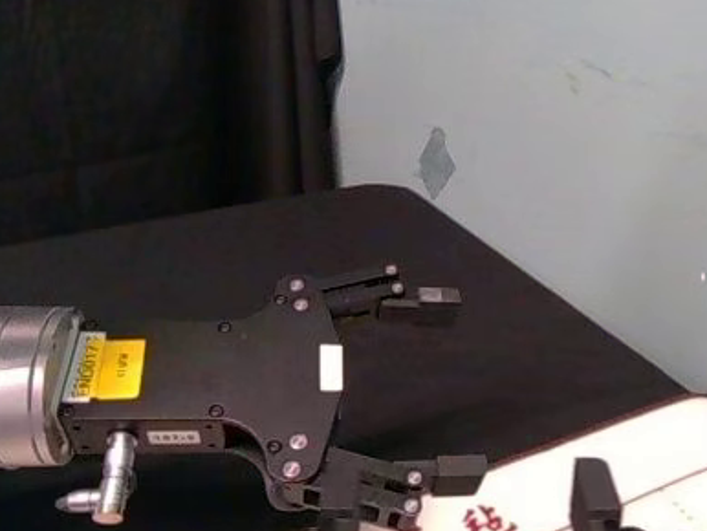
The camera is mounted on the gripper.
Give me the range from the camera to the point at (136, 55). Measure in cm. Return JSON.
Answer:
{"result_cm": 80.4}
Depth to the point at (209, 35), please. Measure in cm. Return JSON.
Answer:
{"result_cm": 83.5}
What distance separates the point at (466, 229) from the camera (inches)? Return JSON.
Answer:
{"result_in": 26.7}
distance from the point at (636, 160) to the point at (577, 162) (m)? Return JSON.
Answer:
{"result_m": 0.059}
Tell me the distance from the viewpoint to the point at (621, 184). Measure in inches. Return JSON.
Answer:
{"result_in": 19.2}
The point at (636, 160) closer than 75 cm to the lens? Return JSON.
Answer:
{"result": true}
